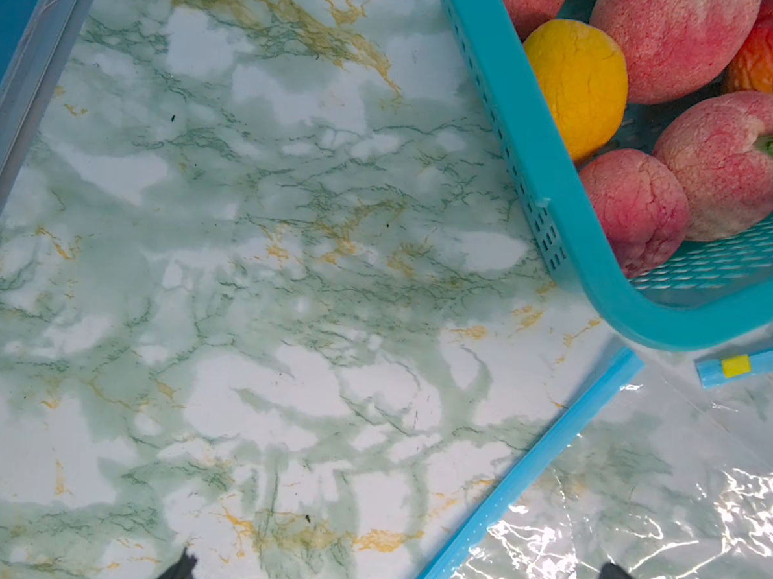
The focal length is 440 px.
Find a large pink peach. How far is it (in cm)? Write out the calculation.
Position in the image: (736, 181)
Opposite edges: (712, 98), (760, 220)
Apparent size = √((760 - 712)² + (220 - 98)²) = 131 px
True size ≈ 6.0 cm
Distance from the camera = focal length × true size / apparent size = 440 × 6.0 / 131 = 20.2 cm
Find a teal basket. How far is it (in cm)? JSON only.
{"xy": [719, 286], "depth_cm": 16.3}
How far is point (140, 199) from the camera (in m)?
0.256
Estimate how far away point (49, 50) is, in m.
0.269
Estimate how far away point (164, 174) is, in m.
0.257
